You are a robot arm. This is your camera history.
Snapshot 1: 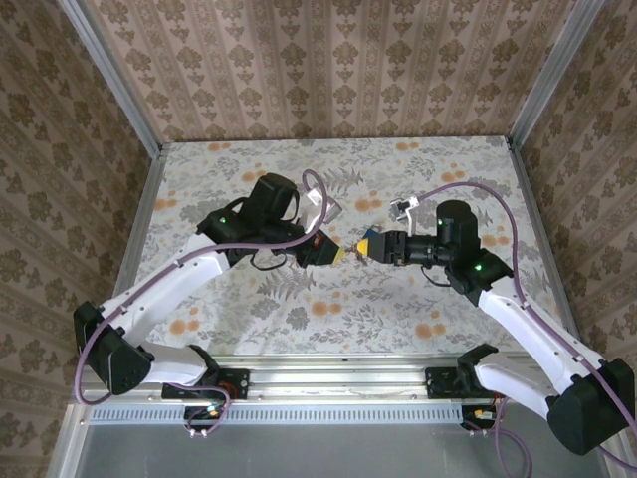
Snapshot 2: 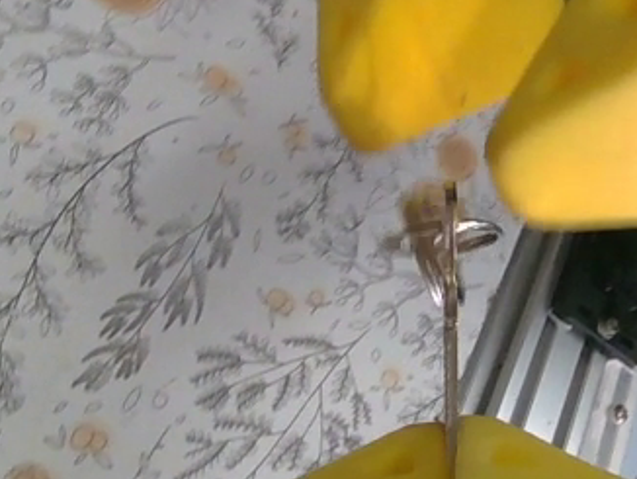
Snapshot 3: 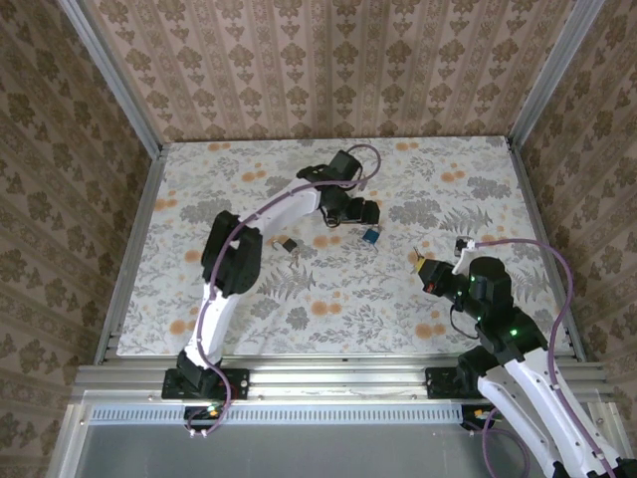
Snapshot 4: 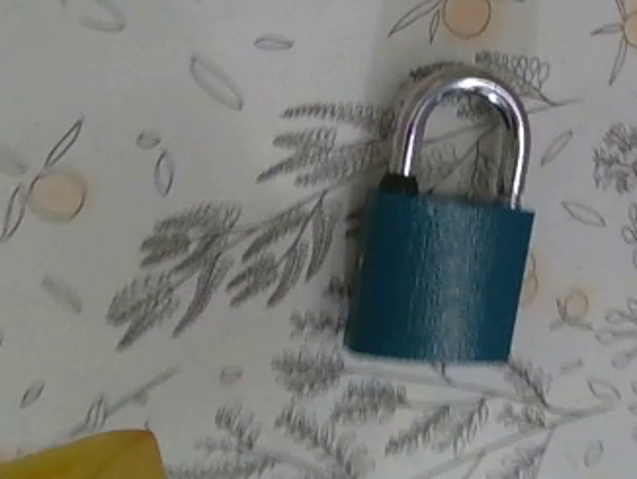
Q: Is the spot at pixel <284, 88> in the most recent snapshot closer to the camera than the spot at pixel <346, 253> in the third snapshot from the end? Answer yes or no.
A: Yes.
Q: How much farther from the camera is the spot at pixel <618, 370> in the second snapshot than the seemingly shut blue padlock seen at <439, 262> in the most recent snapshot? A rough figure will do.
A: 29 cm.
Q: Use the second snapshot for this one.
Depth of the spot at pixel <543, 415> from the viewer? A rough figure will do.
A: 41 cm.
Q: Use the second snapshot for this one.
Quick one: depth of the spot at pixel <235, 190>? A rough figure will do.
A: 38 cm.
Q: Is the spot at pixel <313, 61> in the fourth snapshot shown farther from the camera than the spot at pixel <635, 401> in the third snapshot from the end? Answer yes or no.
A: No.
